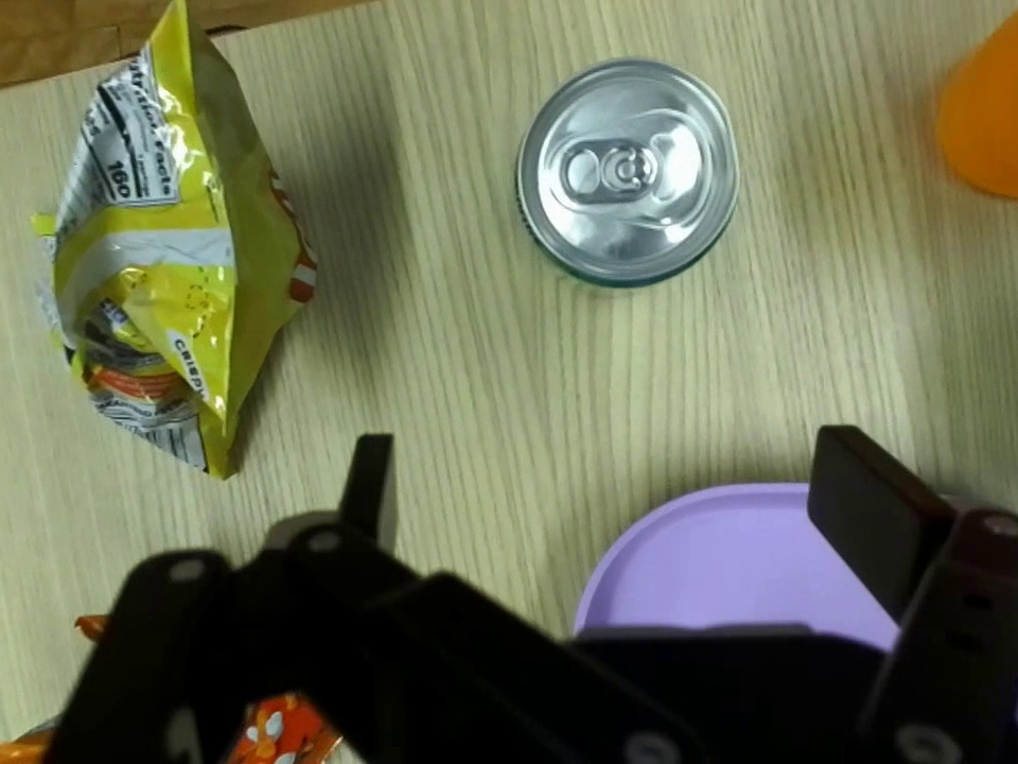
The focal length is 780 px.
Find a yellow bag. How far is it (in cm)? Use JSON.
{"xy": [167, 264], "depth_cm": 24.2}
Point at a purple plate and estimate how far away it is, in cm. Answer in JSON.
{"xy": [727, 563], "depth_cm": 29.5}
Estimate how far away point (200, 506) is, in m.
0.321
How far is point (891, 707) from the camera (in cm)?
7.5
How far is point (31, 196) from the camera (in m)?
0.325
